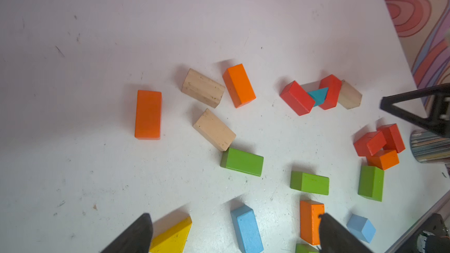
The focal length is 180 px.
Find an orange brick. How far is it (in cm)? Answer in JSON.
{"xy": [311, 208], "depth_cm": 29.6}
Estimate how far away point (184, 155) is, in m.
0.27
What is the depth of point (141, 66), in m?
0.27
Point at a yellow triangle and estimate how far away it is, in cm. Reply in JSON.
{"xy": [168, 243], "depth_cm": 21.7}
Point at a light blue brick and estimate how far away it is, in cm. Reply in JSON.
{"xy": [243, 215], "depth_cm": 25.5}
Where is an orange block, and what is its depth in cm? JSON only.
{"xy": [238, 84], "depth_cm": 28.7}
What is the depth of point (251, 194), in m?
0.29
